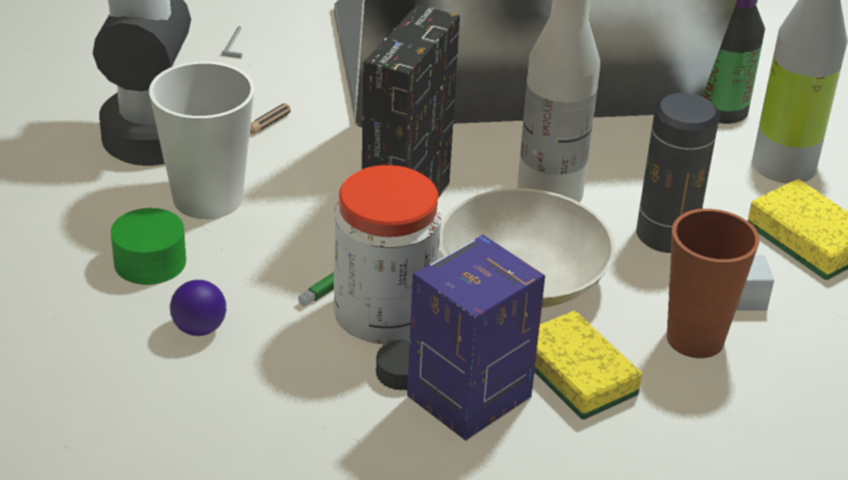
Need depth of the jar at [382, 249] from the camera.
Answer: 3.9 feet
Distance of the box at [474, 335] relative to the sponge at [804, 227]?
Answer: 1.3 feet
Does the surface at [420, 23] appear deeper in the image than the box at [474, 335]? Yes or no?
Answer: yes
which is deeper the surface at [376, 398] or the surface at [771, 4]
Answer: the surface at [771, 4]
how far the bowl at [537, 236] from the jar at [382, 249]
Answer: 0.7 feet
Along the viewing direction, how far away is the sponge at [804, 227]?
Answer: 4.4 feet
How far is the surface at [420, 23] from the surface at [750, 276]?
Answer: 1.1 feet
